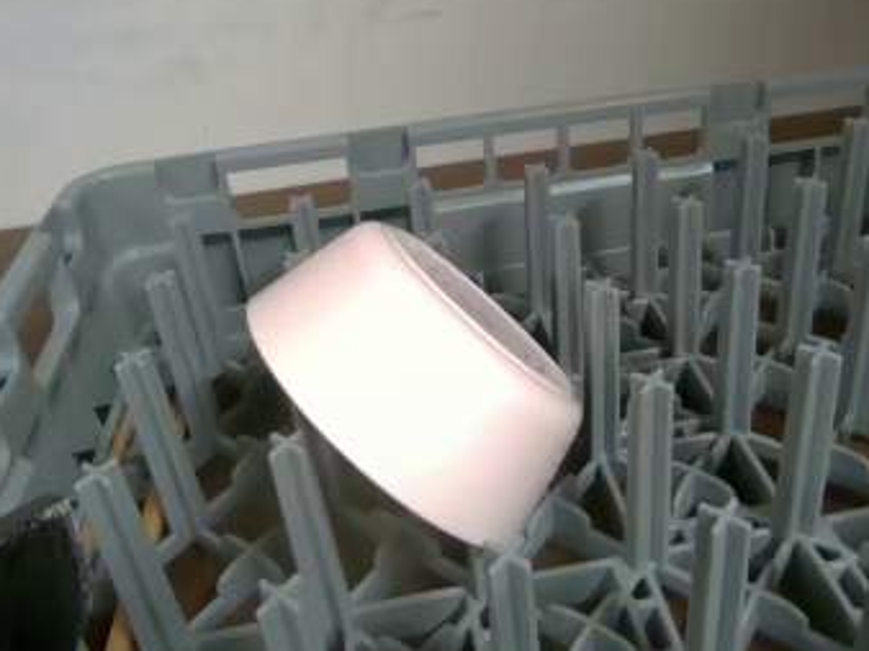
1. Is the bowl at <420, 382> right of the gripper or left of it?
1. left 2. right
1
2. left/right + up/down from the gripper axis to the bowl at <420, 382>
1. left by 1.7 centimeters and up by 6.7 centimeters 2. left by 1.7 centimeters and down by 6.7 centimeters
2
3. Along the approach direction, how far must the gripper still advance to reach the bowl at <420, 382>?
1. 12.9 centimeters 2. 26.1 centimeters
1
